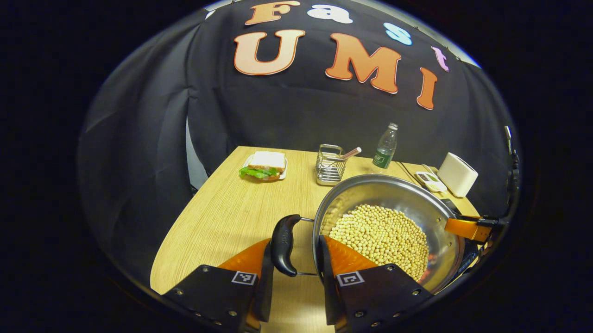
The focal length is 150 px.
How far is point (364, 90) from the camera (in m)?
0.538
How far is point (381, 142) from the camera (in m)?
0.465
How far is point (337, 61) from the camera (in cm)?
45.6
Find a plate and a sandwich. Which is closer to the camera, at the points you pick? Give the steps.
Plate: pixel (283, 175), depth ≈ 43.1 cm
Sandwich: pixel (266, 165), depth ≈ 38.7 cm
Comparison: 38.7 < 43.1
Answer: sandwich
